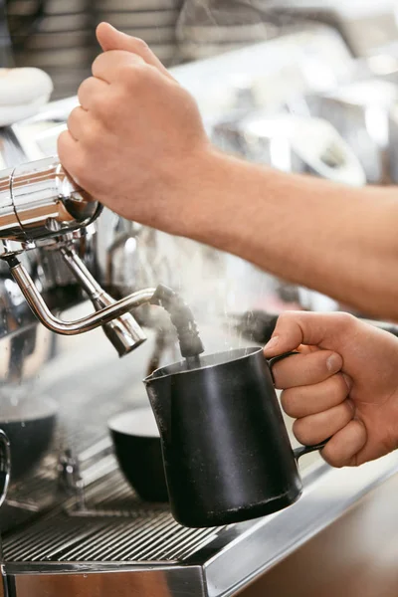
[request] Depth reading at the milk pitcher handle in centimeters?
[reply] Approximately 84.4 centimeters
[request] what depth is the black milk pitcher at
I need it in centimeters.
[reply] Approximately 78.1 centimeters
[request] how far away is the spot at (365, 247) from the camera in this shot
I need it in centimeters.
[reply] Approximately 68.2 centimeters
[request] How much distance separates the camera from the spot at (300, 251) in centimeters?
[reply] Approximately 69.5 centimeters
